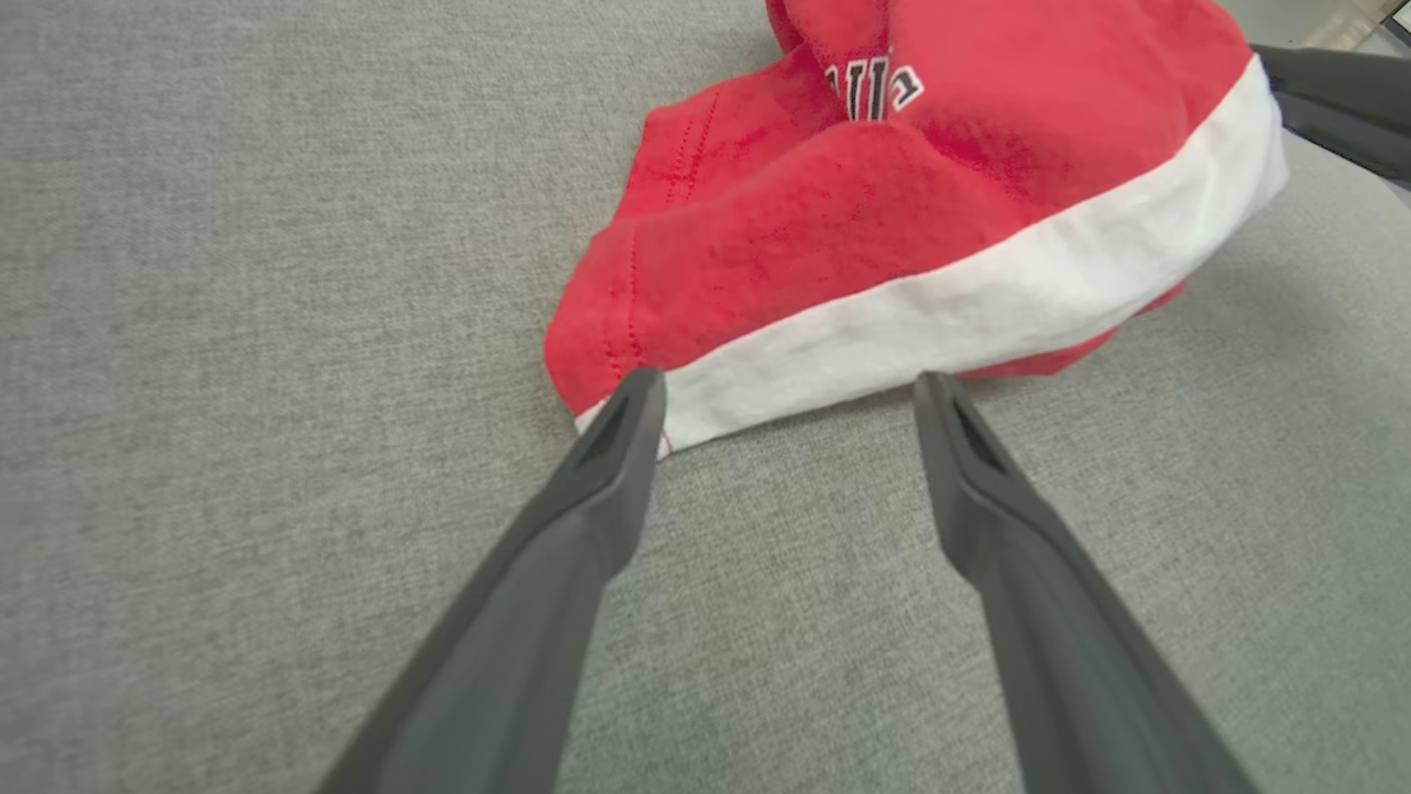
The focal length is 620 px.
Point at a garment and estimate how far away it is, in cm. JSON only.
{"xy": [910, 171], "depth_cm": 12.2}
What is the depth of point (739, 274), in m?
0.125
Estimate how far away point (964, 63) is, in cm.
12.9
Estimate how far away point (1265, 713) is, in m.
0.165
